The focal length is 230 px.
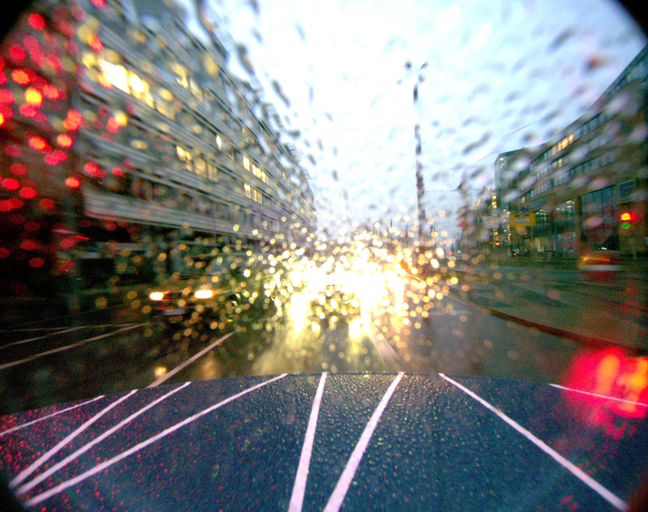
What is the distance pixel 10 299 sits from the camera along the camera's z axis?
510 inches

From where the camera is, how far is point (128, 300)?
11.9 meters

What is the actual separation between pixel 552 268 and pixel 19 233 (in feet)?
124

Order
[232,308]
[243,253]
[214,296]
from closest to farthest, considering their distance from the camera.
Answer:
1. [214,296]
2. [232,308]
3. [243,253]

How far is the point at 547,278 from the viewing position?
1297 centimetres

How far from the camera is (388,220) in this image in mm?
44382

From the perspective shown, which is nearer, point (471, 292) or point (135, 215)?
point (471, 292)

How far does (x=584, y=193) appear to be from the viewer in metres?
38.1

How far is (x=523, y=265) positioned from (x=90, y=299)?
3511cm

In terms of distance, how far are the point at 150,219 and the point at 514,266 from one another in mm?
32192

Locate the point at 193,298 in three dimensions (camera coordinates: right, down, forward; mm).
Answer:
(-2976, 910, 5133)

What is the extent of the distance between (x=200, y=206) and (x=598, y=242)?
57414 mm

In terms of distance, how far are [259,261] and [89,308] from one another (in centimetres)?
894

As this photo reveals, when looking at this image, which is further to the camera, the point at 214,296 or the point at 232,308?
the point at 232,308

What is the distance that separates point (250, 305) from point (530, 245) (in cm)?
7326

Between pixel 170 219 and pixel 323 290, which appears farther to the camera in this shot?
pixel 170 219

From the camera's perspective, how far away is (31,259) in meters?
12.9

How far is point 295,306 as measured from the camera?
27.3 ft

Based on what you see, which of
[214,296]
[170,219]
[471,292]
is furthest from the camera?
[170,219]

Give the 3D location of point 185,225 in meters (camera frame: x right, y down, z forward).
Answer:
(-10.71, -2.50, 17.40)

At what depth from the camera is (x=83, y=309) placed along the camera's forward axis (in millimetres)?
9984

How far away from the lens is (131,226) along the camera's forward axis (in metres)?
14.4

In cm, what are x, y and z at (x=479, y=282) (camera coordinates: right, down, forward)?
(853, 130, 1260)
